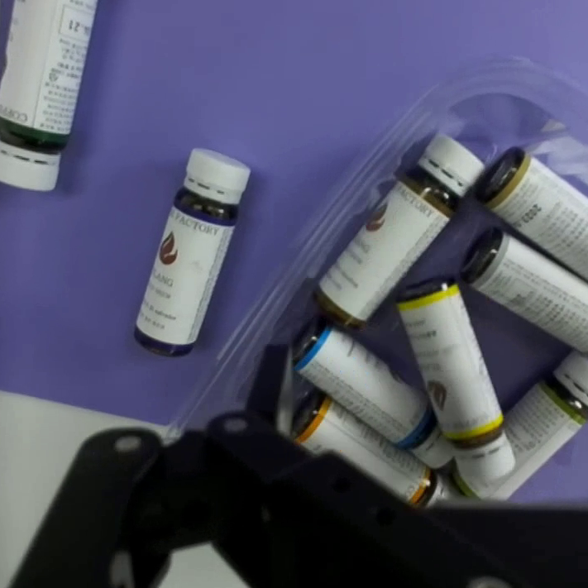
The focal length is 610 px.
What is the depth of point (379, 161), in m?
0.23
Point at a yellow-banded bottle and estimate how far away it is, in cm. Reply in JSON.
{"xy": [451, 365], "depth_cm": 21.9}
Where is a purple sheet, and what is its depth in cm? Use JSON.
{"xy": [142, 50], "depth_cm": 22.2}
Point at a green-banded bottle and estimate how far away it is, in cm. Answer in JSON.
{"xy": [39, 74], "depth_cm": 20.3}
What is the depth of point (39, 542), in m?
0.09
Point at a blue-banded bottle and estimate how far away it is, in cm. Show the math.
Position in the image: (187, 256)
Endpoints: (158, 352), (224, 155)
Apparent size = sqrt((224 - 158)**2 + (352 - 155)**2) = 208 px
Actual size ~ 7.9 cm
Distance from the camera = focal length * actual size / apparent size = 610 * 7.9 / 208 = 23.2 cm
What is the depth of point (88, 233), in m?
0.24
